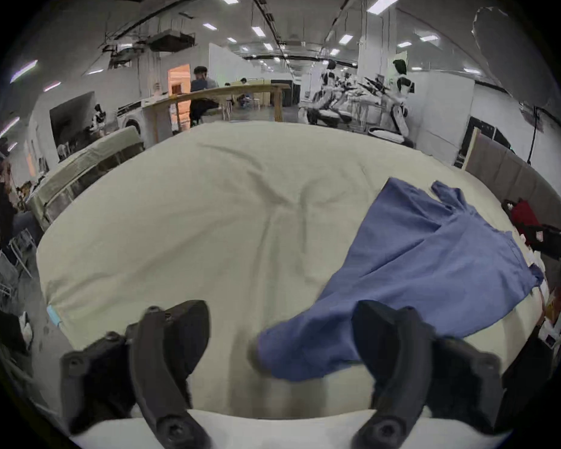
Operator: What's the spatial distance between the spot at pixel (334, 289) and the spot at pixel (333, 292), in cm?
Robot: 0.5cm
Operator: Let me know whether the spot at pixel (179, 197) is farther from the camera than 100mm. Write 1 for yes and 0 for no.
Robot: 1
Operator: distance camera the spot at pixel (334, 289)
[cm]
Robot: 15.2cm
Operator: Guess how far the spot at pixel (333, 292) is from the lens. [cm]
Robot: 14.8cm
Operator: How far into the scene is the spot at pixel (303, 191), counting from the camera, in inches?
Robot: 11.4in
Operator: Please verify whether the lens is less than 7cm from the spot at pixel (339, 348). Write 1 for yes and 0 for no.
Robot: 0
